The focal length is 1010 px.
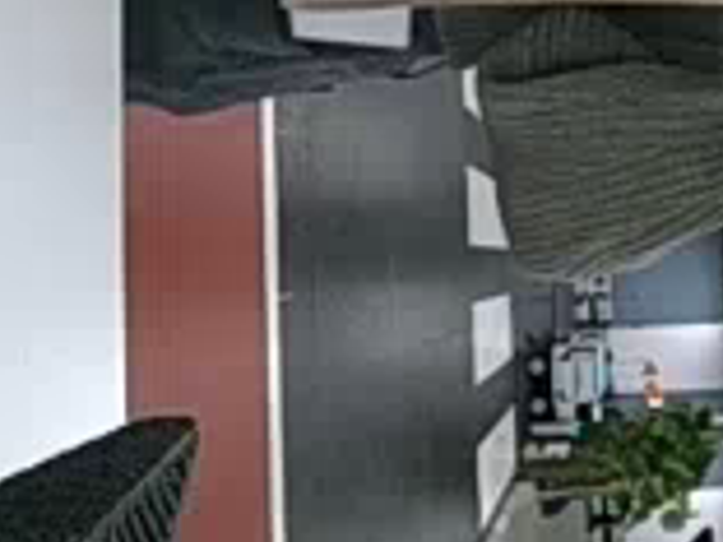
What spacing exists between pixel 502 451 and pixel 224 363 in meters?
5.254

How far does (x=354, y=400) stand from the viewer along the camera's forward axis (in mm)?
4067

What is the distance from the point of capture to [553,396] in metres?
9.533

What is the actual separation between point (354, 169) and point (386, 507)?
145.7 cm

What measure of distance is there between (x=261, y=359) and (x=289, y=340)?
0.905 feet

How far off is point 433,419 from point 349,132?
1.928 m

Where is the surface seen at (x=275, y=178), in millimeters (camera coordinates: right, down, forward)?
(-255, -297, 3298)

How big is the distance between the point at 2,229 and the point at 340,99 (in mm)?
3554

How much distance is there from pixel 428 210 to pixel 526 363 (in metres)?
4.425

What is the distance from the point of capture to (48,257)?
53.8 cm

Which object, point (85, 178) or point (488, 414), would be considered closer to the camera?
point (85, 178)

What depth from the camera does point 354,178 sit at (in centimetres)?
416.2

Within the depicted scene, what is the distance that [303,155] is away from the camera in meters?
3.574

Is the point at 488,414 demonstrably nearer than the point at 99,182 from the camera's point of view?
No

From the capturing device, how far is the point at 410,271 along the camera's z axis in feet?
16.715

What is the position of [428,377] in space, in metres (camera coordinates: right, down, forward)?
(0.370, 0.556, 5.401)

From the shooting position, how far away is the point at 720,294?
1163.2cm

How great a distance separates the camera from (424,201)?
17.985ft

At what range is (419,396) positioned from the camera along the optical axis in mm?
5142

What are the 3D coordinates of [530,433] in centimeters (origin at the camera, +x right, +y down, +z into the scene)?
(160.7, 153.1, 955.1)
